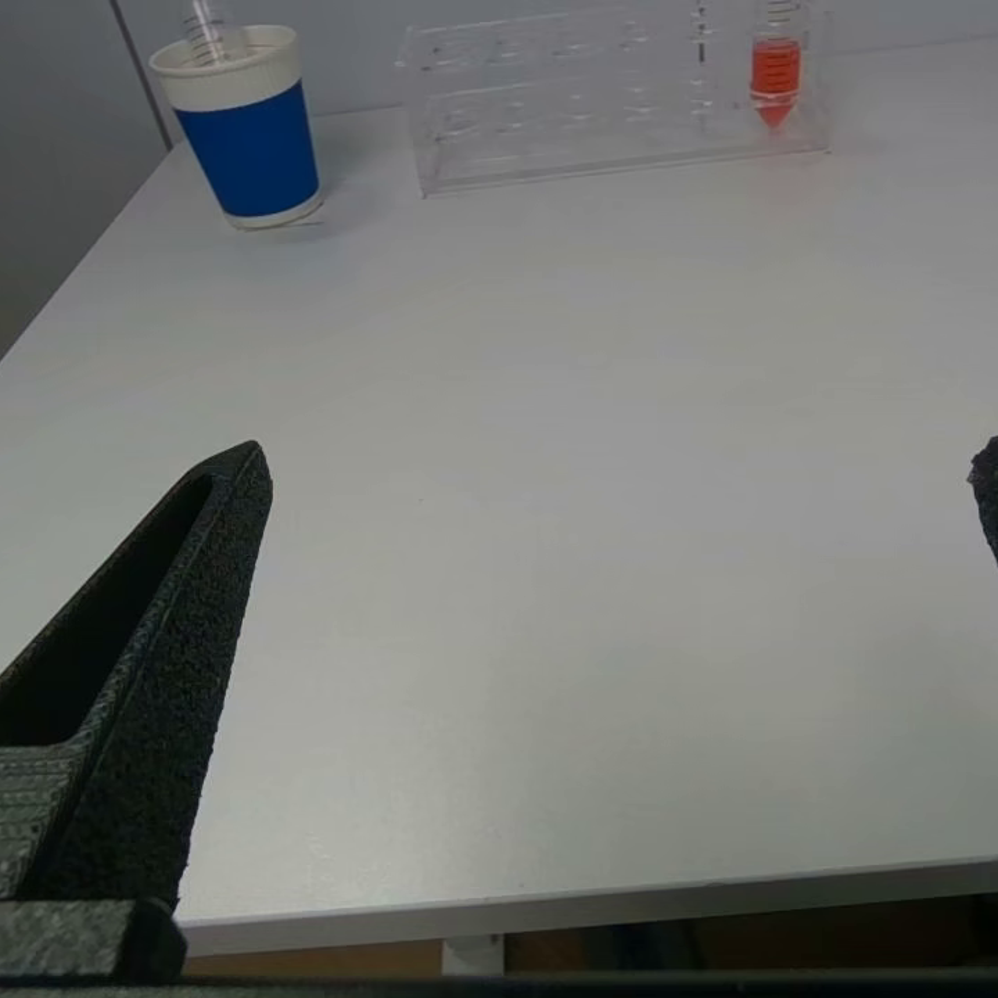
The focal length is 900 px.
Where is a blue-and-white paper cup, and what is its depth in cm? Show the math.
Position in the image: (239, 99)
Opposite edges: (225, 61), (262, 226)
Apparent size = sqrt((262 - 225)**2 + (226 - 61)**2) = 169 px
Real size ~ 8.9 cm
Distance = focal length * real size / apparent size = 900 * 8.9 / 169 = 47.4 cm
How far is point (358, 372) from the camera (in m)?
0.39
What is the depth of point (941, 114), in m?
0.54
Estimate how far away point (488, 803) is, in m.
0.23
